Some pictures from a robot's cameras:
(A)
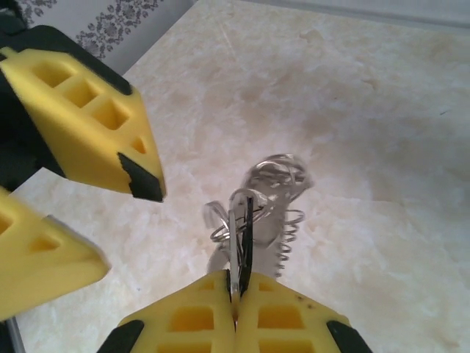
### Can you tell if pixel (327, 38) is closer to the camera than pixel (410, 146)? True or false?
False.

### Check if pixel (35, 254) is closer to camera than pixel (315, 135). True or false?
True.

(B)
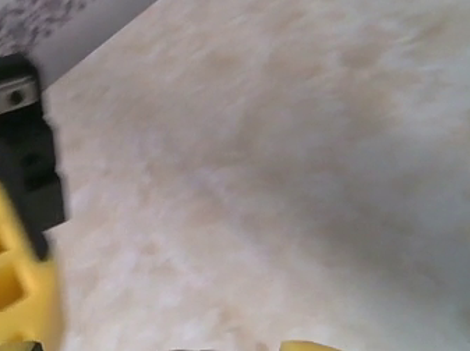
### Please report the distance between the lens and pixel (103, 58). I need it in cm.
68.7 centimeters.

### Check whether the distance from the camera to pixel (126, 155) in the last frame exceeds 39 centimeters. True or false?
True.

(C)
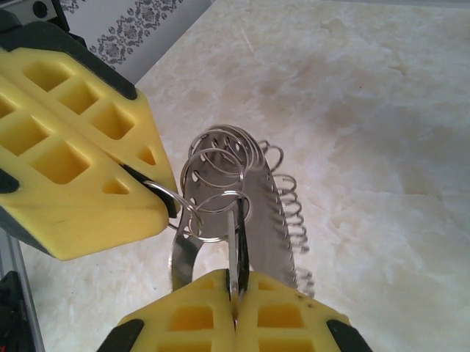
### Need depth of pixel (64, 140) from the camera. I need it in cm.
7.6 centimeters.

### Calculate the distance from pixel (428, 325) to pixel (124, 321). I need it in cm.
26.1 centimeters.

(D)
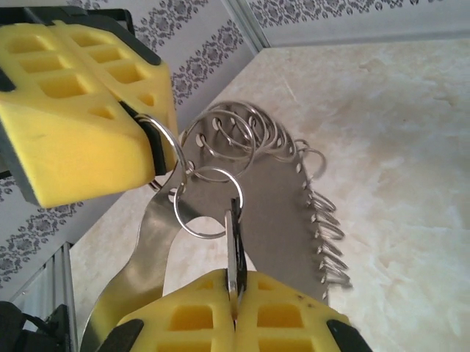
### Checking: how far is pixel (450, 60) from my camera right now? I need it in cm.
38.0 centimeters.

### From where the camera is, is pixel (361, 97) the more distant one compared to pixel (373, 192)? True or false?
True.

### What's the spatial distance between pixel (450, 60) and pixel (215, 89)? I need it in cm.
53.6 centimeters.

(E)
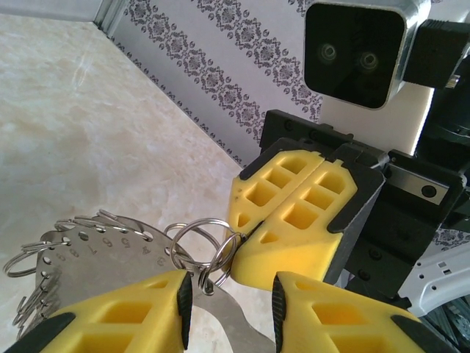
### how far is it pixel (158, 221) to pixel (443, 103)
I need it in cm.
34.3 centimeters.

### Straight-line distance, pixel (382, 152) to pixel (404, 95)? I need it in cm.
2.8 centimeters.

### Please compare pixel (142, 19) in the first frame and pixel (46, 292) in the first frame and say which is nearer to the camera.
Pixel (46, 292) in the first frame.

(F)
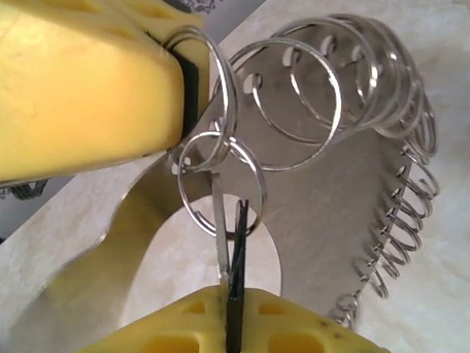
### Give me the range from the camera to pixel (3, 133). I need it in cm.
6.6 centimeters.

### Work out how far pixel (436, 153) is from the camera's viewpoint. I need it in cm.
32.6 centimeters.

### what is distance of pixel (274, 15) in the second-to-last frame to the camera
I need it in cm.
60.7 centimeters.

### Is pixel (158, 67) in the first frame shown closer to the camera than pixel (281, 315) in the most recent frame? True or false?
False.

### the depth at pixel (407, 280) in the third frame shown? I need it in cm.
25.2 centimeters.

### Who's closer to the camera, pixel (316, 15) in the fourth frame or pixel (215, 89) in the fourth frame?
Pixel (316, 15) in the fourth frame.

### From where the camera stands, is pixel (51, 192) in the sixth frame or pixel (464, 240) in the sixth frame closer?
Pixel (464, 240) in the sixth frame.

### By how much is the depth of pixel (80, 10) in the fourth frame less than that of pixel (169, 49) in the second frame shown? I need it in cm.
51.9 centimeters.

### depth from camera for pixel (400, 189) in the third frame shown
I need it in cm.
29.2 centimeters.

